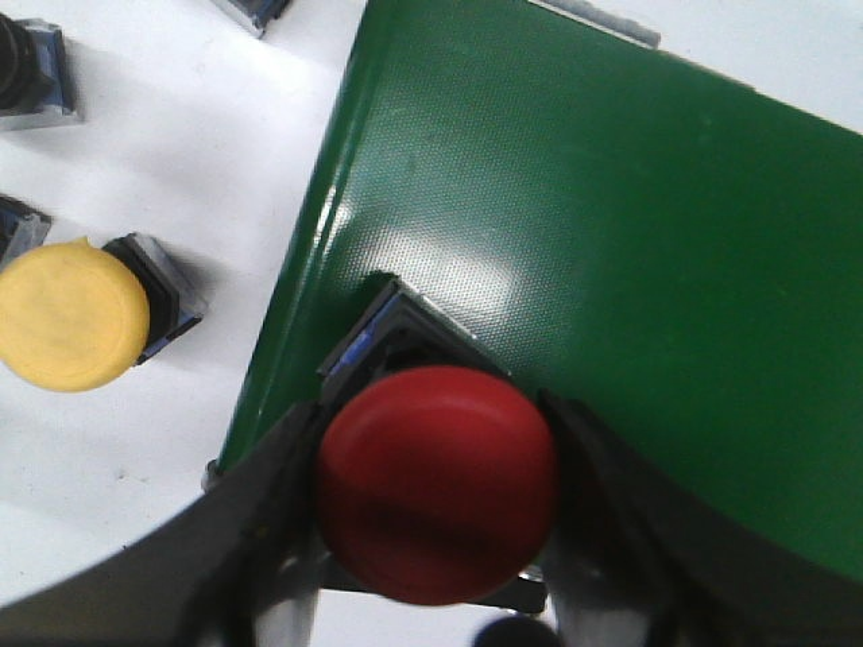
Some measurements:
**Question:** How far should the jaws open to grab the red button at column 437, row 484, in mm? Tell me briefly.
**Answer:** About 38 mm across.

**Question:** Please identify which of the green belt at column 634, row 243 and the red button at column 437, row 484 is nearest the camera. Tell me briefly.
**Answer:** The red button is nearer.

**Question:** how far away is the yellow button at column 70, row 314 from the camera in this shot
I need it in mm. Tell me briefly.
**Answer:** I'd say 169 mm.

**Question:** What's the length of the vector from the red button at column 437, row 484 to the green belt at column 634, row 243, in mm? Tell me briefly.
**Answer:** They're about 115 mm apart.

